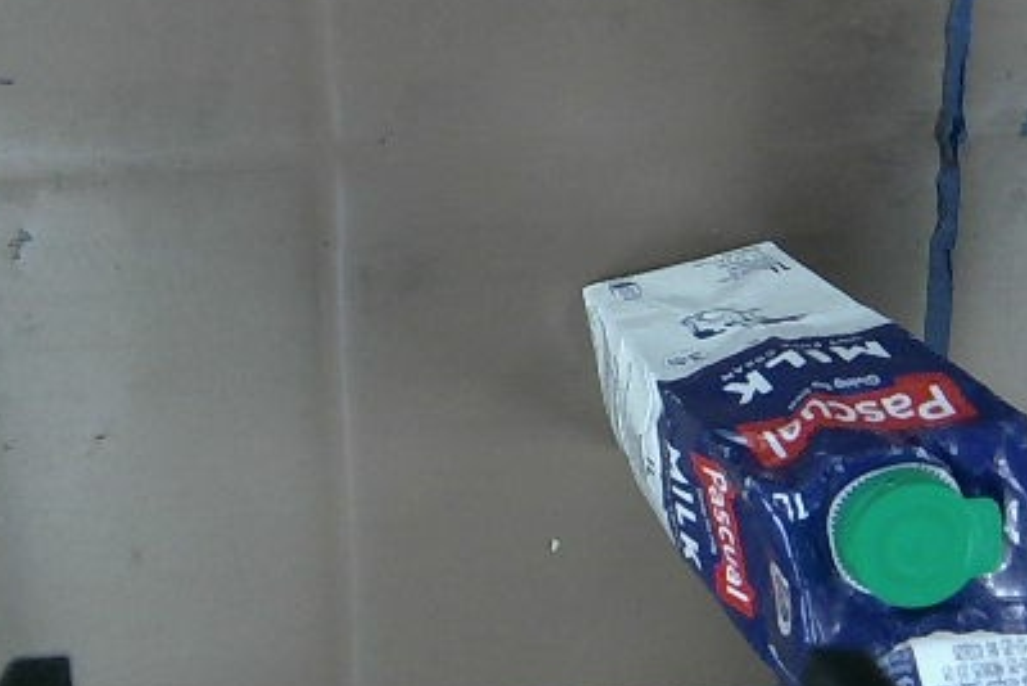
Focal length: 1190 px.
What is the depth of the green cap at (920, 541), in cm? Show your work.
True size ≈ 3.5 cm
Opposite edges: (841, 497), (980, 574)
Size in the image = √((980 - 841)² + (574 - 497)²) = 159 px
Distance = focal length · true size / size in the image = 1190 · 3.5 / 159 = 26.2 cm
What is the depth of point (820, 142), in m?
0.452
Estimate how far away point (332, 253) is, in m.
0.459
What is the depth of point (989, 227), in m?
0.460
